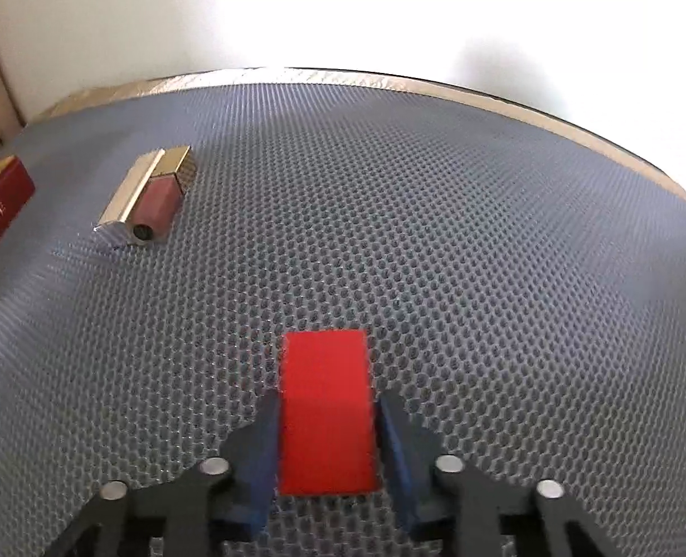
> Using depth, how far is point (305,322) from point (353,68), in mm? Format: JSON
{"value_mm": 428}
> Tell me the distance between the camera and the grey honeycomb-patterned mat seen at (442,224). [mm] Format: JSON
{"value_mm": 213}
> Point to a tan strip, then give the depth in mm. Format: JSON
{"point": [495, 104], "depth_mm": 366}
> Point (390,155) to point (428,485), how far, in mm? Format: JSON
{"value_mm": 245}
